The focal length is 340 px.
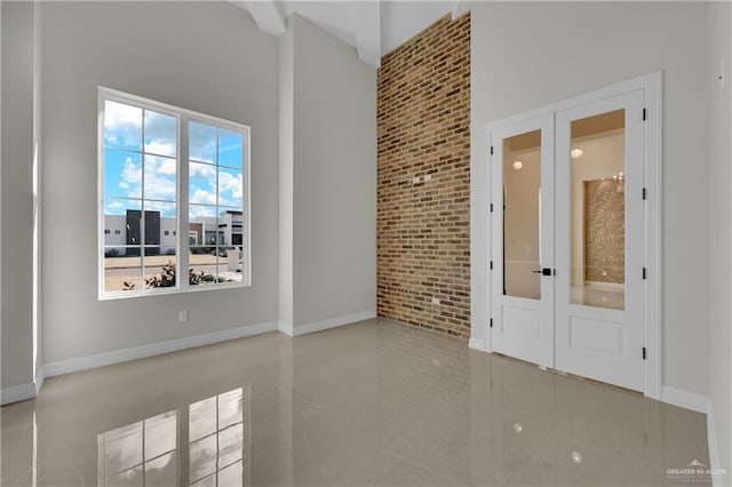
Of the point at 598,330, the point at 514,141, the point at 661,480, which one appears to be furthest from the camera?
the point at 514,141

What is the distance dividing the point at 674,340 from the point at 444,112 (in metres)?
3.45

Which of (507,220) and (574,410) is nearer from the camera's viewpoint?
(574,410)

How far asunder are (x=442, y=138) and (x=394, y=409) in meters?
3.47

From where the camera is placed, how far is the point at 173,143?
4039 mm

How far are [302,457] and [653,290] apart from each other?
116 inches

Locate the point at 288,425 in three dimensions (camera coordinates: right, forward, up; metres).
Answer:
(-0.53, 2.37, -1.26)

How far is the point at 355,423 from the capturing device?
2400 mm

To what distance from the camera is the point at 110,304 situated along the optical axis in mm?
3523

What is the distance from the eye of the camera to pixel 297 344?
13.8 feet

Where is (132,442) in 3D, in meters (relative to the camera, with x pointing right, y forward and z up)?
(-1.48, 2.16, -1.26)

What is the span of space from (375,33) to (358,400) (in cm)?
477

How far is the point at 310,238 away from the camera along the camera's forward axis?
479 centimetres

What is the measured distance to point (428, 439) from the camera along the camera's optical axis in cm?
220

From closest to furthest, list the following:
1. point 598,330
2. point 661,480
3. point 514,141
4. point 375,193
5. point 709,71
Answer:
point 661,480, point 709,71, point 598,330, point 514,141, point 375,193

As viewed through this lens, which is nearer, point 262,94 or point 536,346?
point 536,346

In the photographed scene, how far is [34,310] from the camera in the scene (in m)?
2.80

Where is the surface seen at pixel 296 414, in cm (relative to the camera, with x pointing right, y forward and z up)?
(-51, 252, -126)

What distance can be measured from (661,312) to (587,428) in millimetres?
1179

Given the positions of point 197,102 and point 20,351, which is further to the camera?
point 197,102

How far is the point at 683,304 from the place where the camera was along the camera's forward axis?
104 inches

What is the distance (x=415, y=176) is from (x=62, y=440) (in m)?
4.50

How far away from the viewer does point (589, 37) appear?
123 inches
